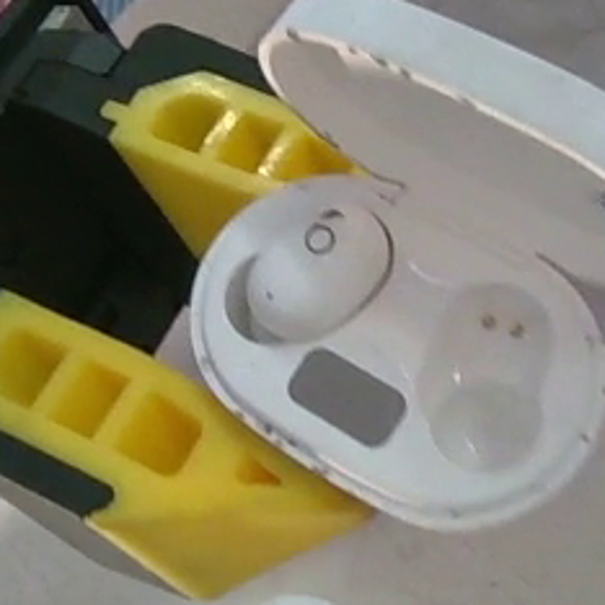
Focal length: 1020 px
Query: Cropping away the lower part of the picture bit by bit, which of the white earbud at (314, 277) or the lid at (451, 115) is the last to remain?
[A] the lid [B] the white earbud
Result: A
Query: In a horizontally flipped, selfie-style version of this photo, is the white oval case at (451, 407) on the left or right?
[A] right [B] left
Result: B
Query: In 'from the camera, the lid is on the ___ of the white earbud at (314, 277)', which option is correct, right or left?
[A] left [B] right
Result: B
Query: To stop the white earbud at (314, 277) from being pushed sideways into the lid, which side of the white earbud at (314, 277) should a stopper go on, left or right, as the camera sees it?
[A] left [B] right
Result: B
